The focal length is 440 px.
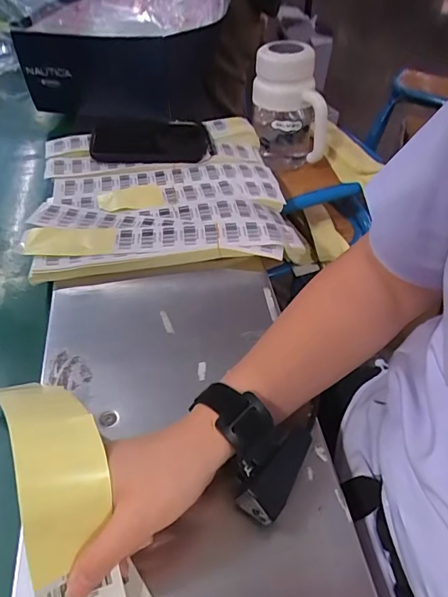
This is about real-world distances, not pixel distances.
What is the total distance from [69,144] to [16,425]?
0.51m

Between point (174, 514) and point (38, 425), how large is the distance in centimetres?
10.4

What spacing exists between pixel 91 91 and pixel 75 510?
0.68m

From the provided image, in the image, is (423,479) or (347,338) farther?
(347,338)

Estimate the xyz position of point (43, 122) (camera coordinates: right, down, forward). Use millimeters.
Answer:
(-330, -322, 800)

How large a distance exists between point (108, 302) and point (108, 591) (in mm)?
273

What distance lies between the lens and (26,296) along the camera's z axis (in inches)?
19.53

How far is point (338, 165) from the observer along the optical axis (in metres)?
0.74

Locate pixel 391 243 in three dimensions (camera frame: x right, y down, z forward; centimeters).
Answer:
(13.1, -4.3, 34.2)

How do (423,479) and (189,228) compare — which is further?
(189,228)

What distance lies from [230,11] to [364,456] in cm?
83.8

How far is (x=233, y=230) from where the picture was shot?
1.736ft

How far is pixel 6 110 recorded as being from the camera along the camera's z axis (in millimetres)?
787

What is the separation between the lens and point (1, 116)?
788 millimetres

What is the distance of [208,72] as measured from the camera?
0.88m

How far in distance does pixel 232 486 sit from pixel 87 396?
0.500 ft

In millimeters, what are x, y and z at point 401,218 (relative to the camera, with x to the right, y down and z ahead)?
(133, -60, 328)

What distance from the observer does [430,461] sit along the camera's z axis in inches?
10.52

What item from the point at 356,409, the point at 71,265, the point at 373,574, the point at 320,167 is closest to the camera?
the point at 373,574

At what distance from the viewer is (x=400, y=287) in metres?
0.36

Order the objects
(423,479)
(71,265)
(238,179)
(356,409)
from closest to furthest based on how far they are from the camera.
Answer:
(423,479), (356,409), (71,265), (238,179)

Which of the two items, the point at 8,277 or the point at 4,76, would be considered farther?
the point at 4,76

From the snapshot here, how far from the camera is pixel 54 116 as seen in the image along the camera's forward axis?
2.519ft
